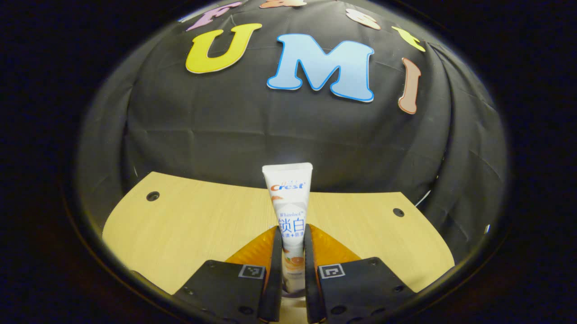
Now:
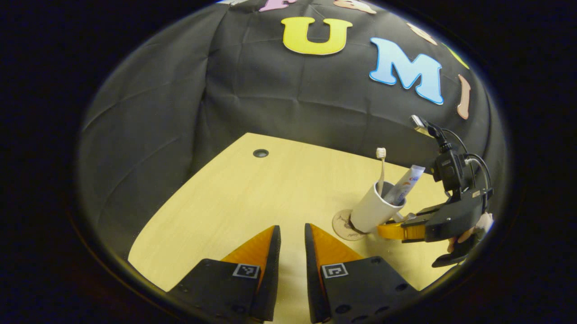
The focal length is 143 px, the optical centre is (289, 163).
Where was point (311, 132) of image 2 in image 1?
[210, 165]
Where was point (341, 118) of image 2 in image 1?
[236, 145]
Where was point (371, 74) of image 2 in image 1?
[270, 81]
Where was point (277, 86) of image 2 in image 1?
[174, 116]
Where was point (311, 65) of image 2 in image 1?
[203, 87]
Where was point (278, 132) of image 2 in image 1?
[181, 168]
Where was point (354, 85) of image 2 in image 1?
[248, 101]
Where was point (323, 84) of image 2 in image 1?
[214, 106]
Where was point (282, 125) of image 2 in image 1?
[183, 159]
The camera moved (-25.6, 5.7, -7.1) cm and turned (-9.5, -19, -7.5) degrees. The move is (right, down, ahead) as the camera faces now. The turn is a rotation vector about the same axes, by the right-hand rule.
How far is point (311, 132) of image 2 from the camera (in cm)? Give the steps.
Same point in image 1: (210, 165)
Lens distortion: too large to triangulate
Depth by eye ≈ 71.3 cm
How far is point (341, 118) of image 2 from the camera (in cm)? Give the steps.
Same point in image 1: (236, 145)
Lens distortion: too large to triangulate
Depth by eye ≈ 62.0 cm
